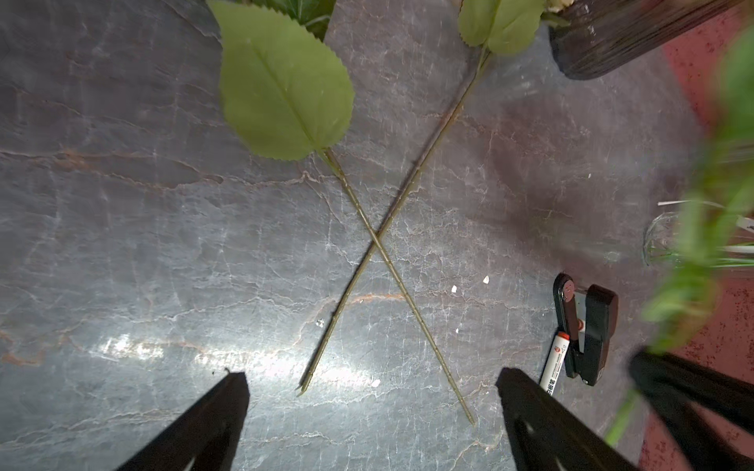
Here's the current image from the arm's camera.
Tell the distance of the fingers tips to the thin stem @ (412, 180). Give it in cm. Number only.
17.4
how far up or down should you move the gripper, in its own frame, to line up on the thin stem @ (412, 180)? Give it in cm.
2.1 up
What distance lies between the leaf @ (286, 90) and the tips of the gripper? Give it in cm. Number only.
13.9
